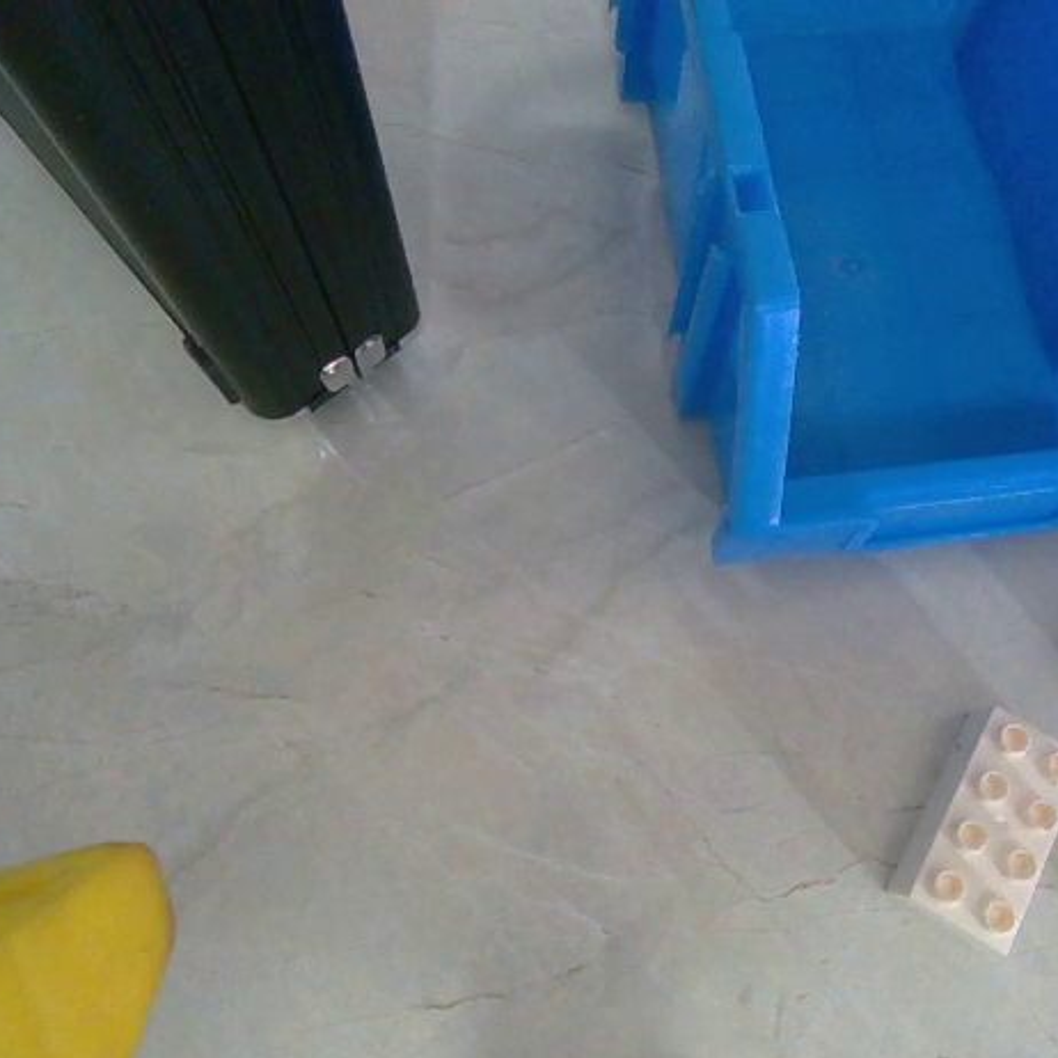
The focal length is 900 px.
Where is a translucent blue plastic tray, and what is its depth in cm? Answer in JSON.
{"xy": [1017, 253], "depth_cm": 33.6}
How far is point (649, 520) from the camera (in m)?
0.302
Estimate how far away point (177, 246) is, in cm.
20.1
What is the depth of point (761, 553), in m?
0.269
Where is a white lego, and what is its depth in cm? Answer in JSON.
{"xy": [972, 864], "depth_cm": 25.6}
